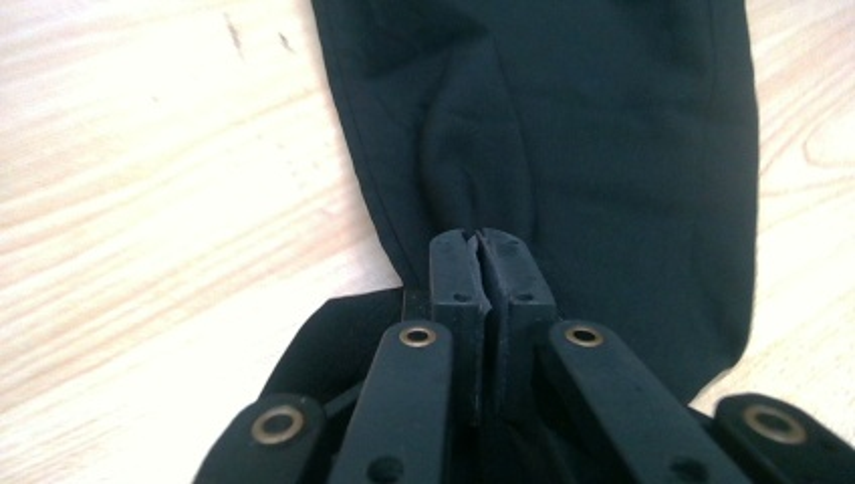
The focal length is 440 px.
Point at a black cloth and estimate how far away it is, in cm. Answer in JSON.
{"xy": [547, 115], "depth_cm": 18.1}
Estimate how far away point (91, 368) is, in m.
0.135
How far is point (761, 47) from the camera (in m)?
0.189
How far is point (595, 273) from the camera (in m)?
0.141
